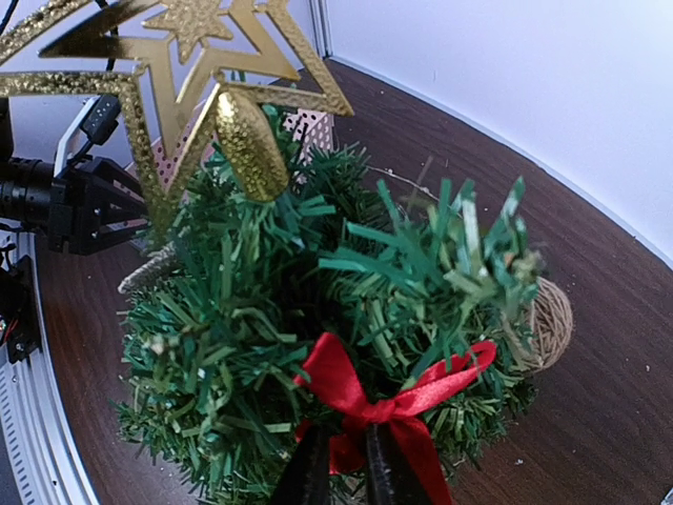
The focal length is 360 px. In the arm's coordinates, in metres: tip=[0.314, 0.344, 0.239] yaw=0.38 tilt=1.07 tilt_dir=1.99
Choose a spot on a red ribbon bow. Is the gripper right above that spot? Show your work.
Red ribbon bow: pixel (334, 384)
Where the gripper would land: (347, 441)
Offset right in the image ≈ -0.001 m
Offset up in the image ≈ 0.011 m
Image right, in the arm's axes = (cos(yaw), sin(yaw)) = (cos(0.38), sin(0.38)) = (0.929, 0.371)
Image up, in the arm's axes = (-sin(yaw), cos(yaw)) = (-0.371, 0.929)
Move = offset right × image right + offset up × image up = -0.001 × (0.929, 0.371) + 0.011 × (-0.371, 0.929) = (-0.005, 0.010) m
New position = tip + move = (0.314, 0.344) + (-0.005, 0.010) = (0.309, 0.354) m
Distance to move = √((-0.005)² + 0.010²) = 0.011 m
Lined up (within 0.02 m)? 0.011 < 0.02, so yes
